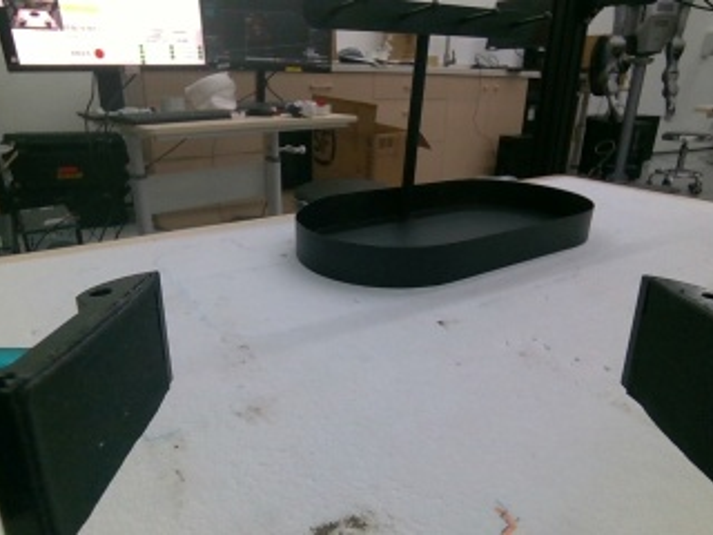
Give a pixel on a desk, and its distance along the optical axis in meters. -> (210, 125), 1.43 m
